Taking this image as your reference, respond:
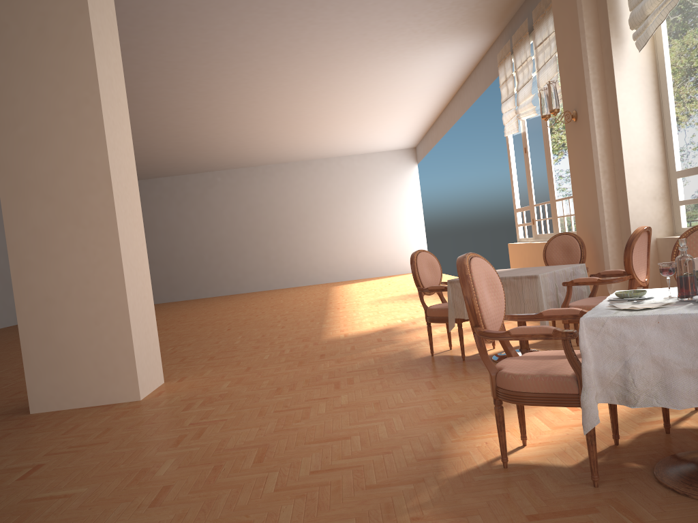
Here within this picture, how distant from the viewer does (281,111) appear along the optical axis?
12.5 meters

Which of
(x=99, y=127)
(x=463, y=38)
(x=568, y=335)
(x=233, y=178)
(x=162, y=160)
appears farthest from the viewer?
(x=233, y=178)

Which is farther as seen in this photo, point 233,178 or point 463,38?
point 233,178

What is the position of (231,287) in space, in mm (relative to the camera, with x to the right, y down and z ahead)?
(-3790, 587, 19485)

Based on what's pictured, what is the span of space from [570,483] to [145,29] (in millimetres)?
7190

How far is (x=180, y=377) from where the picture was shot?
18.7ft

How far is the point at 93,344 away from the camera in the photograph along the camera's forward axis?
485 cm

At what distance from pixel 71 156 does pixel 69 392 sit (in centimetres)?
189

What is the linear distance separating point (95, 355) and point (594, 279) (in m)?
3.83

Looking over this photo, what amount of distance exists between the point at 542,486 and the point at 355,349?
12.4 ft

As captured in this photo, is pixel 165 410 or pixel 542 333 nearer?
pixel 542 333

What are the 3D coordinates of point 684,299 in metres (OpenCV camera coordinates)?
(1.21, 0.11, 2.18)

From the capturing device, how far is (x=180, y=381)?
551 cm

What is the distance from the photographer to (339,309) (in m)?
10.4

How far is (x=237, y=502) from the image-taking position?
256cm

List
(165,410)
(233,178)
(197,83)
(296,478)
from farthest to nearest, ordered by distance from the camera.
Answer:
(233,178) > (197,83) > (165,410) > (296,478)

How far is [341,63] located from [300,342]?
5.02m

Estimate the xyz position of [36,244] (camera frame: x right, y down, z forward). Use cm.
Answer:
(-249, -19, 482)

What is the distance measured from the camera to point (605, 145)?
5106 millimetres

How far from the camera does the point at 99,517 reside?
259 centimetres

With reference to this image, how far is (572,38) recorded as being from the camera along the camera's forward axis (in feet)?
17.3

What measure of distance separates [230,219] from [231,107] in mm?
8051

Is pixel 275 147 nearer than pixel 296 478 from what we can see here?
No
